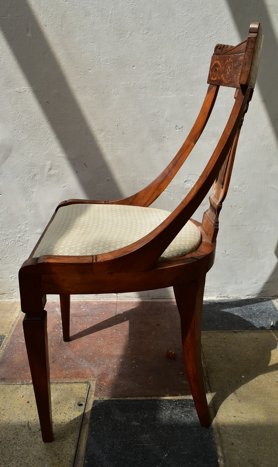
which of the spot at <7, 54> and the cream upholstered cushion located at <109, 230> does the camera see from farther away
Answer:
The spot at <7, 54>.
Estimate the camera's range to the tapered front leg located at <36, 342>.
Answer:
4.2 feet.
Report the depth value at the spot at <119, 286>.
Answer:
4.2 feet.
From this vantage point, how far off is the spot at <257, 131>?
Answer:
6.2 feet.
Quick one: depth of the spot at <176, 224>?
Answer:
4.1 feet.
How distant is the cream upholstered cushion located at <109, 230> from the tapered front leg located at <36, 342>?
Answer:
1.1 feet.
